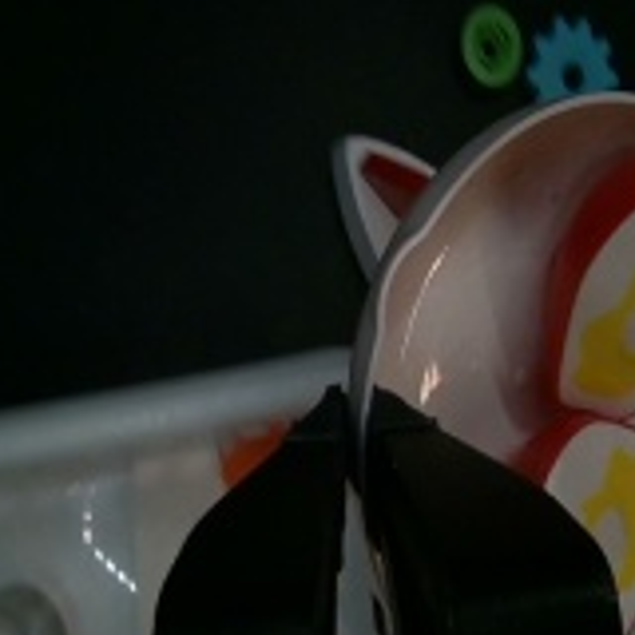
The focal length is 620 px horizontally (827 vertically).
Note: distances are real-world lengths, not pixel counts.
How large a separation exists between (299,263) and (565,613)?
11.39 inches

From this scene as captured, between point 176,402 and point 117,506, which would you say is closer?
point 176,402

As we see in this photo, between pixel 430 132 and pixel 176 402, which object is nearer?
pixel 176 402

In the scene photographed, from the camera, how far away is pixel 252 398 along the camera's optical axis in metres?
0.244

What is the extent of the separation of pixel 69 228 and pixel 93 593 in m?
0.149

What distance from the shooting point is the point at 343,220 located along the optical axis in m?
0.354

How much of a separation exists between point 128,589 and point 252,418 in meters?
0.144

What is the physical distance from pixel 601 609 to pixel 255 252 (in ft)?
0.965

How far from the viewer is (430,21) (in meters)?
0.363

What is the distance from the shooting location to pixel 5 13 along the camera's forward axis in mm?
347

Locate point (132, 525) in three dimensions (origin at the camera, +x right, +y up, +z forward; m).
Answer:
(-0.100, -0.085, 0.339)

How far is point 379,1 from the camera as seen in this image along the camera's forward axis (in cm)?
36.1

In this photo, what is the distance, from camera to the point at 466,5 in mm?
365

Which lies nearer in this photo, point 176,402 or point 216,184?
point 176,402

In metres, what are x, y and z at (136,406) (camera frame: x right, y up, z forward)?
(-0.070, -0.026, 0.242)

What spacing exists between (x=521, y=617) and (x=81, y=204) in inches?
12.80

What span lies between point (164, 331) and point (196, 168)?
0.071 metres

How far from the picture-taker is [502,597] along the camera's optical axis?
2.79 inches

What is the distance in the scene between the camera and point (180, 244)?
350 millimetres

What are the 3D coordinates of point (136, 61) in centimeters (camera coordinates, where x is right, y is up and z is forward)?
(-10.1, 10.8, 35.1)

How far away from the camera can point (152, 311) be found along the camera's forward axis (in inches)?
13.69
